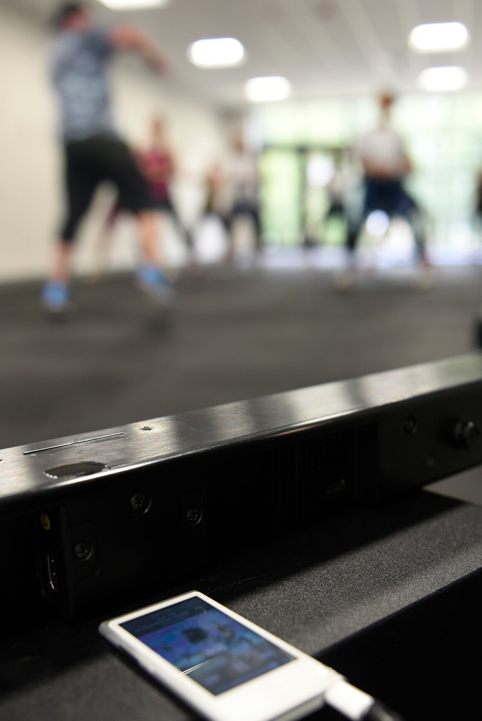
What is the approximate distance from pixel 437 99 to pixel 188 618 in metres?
10.8

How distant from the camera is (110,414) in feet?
4.67

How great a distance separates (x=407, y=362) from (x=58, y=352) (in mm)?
1066

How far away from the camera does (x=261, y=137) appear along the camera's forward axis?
10973 mm

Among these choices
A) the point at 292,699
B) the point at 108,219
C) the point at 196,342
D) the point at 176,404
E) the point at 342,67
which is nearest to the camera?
the point at 292,699

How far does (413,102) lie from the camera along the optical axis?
10152 mm

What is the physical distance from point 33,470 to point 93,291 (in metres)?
4.53

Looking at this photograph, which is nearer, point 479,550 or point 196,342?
point 479,550

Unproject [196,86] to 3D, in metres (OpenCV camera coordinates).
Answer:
(-0.55, -3.36, 8.90)

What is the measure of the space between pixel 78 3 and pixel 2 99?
2.86m

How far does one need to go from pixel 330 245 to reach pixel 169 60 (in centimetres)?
452

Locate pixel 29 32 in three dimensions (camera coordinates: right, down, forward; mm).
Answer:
(-1750, -2723, 6028)

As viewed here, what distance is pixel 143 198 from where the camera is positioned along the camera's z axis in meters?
3.05

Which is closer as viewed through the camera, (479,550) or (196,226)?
(479,550)

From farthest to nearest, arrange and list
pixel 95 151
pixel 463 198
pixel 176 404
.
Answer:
pixel 463 198 > pixel 95 151 > pixel 176 404

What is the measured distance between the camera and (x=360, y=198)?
15.3 ft

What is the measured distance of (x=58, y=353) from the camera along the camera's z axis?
2.24 metres

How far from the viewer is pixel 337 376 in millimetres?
1789

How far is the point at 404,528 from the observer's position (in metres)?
0.53

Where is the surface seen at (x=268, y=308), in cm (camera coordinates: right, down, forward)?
(13, -26, 356)

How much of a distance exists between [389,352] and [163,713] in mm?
1943

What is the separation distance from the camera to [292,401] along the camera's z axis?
1.83 ft

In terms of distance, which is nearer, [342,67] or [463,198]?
[342,67]
